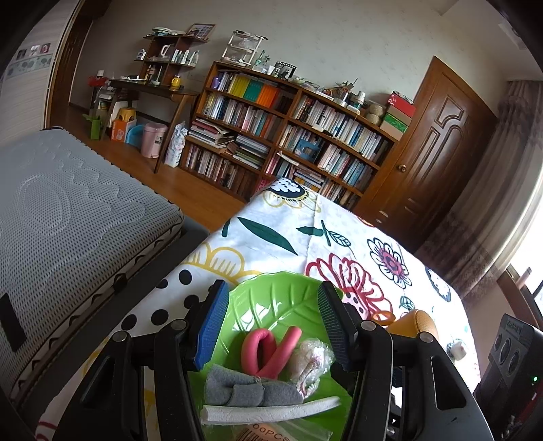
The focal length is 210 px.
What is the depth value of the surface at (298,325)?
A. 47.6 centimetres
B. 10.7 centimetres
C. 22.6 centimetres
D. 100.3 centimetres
C.
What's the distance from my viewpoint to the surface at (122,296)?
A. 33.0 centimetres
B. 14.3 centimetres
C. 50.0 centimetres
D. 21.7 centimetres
C.
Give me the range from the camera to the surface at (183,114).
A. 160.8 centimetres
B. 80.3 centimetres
A.
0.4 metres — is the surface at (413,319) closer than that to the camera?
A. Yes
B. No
A.
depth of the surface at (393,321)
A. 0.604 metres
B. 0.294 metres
B.
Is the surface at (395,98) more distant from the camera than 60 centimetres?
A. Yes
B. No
A.
